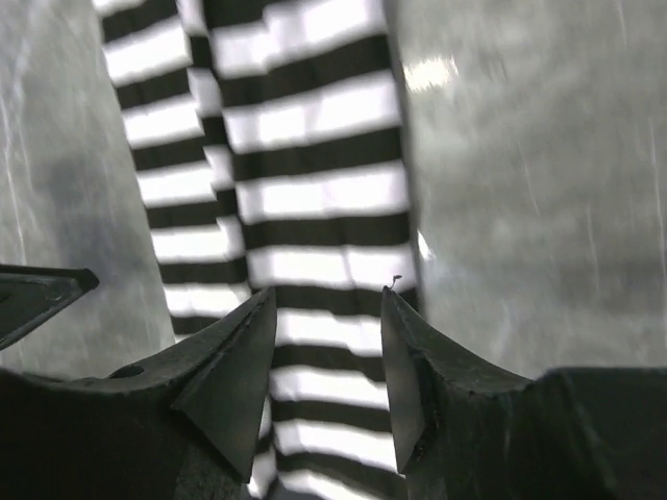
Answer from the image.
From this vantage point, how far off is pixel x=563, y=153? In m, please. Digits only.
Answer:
0.161
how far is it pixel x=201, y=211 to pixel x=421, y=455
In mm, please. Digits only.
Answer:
214
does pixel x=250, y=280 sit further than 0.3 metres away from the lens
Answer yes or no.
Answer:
No.
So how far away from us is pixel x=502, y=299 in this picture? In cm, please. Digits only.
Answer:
18.8
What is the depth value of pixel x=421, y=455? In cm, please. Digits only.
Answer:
7.3
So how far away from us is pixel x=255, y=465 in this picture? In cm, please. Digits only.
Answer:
25.7
